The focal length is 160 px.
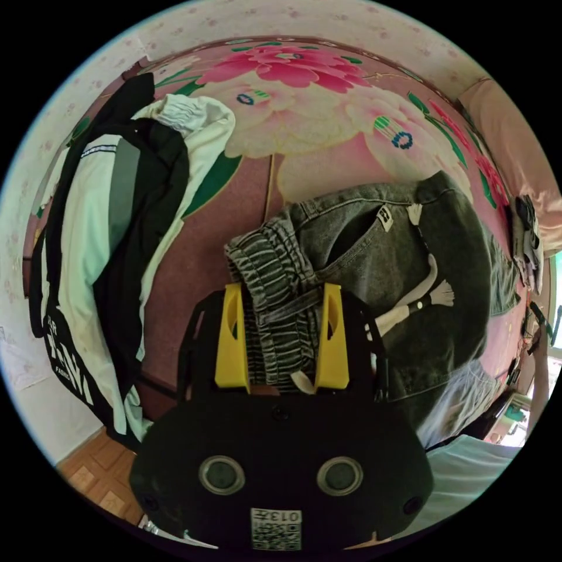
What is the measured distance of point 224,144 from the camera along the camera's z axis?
175mm

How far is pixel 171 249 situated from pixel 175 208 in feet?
0.163

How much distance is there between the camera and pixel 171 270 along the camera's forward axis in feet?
0.558

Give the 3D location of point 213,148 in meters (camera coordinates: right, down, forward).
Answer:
(-0.096, -0.188, 0.167)

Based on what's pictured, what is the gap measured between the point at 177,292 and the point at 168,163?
0.549 ft

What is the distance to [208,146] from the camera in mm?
162

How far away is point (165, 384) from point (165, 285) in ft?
0.455

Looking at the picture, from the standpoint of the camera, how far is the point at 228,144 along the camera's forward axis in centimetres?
17.9

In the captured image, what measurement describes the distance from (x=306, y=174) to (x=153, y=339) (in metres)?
0.291

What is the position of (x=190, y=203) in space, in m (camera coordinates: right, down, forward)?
(-0.117, -0.104, 0.173)

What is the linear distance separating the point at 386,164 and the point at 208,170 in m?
0.270

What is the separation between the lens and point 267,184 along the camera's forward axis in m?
0.180

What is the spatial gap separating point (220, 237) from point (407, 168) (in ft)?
1.058

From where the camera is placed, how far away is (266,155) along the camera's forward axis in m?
0.181

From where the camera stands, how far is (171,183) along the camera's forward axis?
14.7cm

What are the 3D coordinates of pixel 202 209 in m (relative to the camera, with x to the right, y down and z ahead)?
(-0.099, -0.092, 0.174)

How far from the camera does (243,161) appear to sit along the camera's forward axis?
0.588 feet

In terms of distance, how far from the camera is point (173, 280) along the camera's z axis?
17.0 cm
